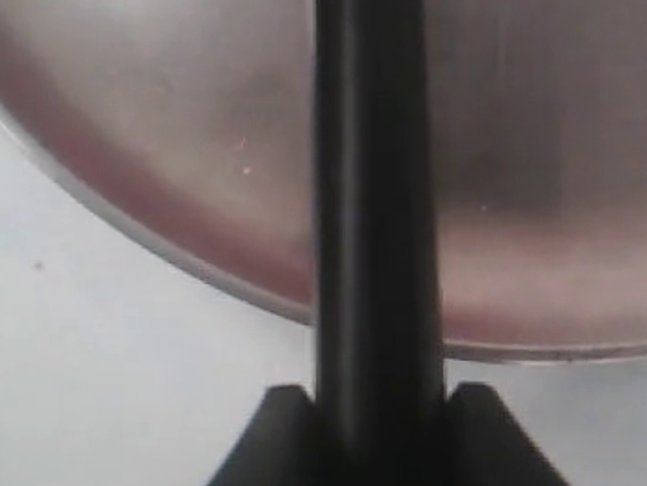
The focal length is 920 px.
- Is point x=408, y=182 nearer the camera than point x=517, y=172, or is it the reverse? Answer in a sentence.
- Point x=408, y=182 is closer.
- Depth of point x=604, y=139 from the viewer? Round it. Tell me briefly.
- About 0.16 m from the camera.
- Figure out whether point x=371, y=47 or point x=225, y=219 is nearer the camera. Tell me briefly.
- Looks like point x=371, y=47.
